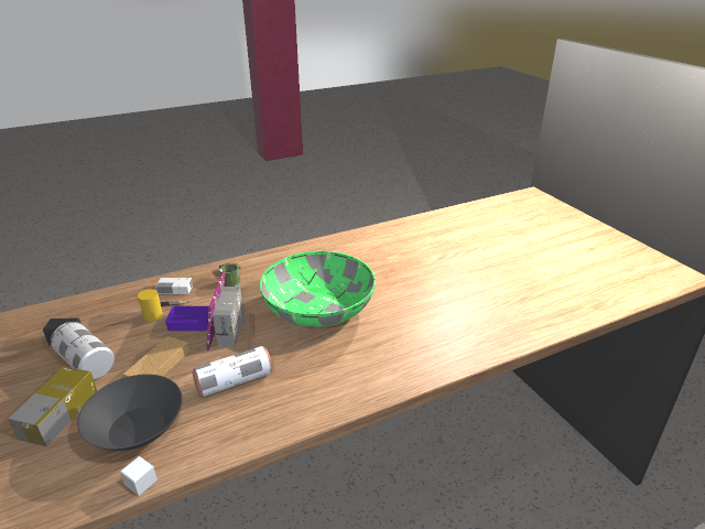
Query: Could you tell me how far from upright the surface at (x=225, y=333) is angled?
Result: ~0 deg
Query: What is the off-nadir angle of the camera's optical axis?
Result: ~58 deg
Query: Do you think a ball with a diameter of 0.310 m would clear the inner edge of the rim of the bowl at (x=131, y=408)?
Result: no
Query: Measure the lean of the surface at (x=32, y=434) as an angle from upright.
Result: ~0 deg
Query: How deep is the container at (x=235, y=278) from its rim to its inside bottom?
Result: ~0.039 m
